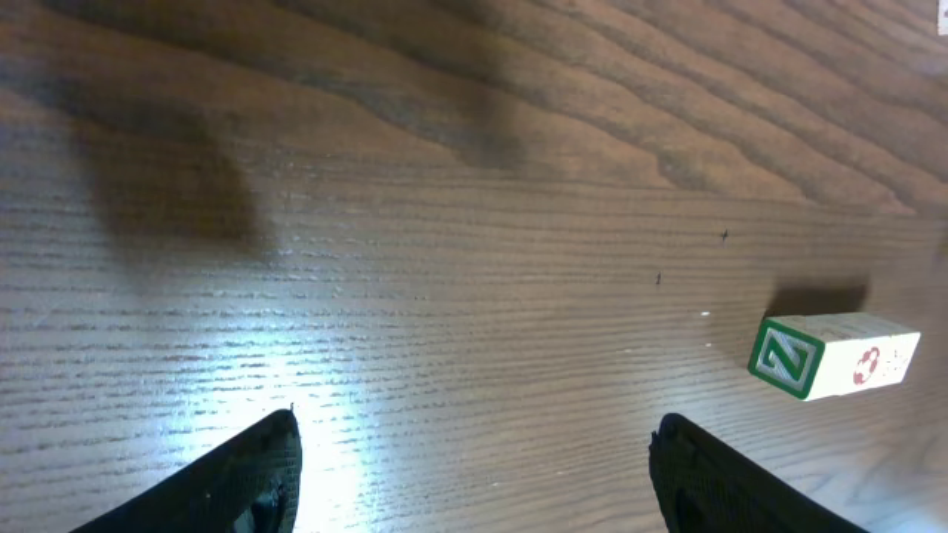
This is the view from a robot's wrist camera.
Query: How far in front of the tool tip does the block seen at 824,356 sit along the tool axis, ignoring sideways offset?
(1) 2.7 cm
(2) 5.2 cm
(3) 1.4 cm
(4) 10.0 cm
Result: (4)
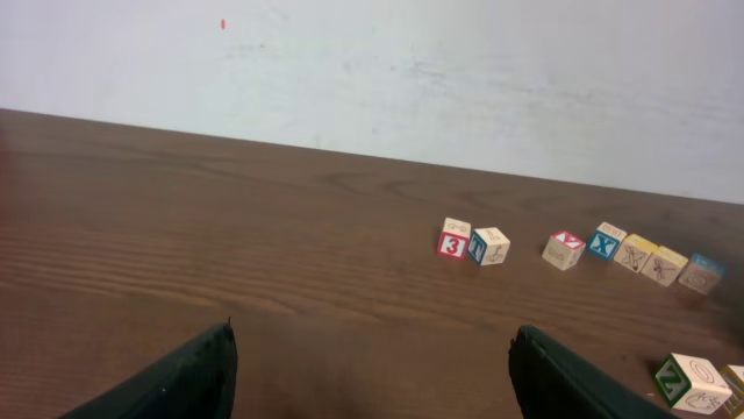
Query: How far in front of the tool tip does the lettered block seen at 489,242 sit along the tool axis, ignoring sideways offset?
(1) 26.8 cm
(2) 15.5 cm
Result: (1)
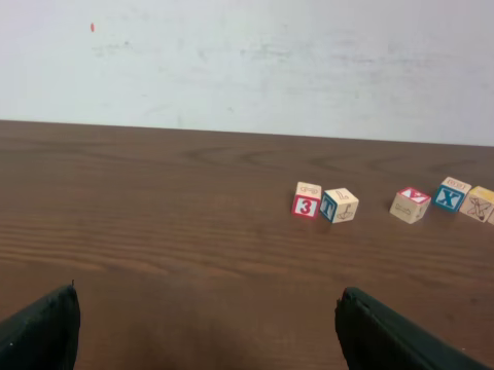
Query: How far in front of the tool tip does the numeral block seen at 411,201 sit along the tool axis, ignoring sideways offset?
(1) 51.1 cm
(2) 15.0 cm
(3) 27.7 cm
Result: (3)
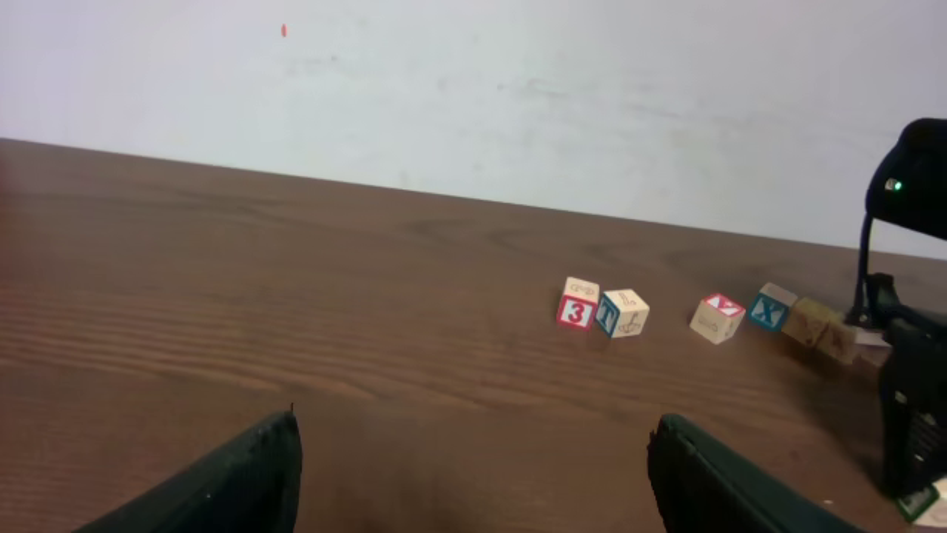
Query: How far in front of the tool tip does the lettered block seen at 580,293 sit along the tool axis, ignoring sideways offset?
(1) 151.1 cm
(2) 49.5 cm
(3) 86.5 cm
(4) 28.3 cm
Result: (4)
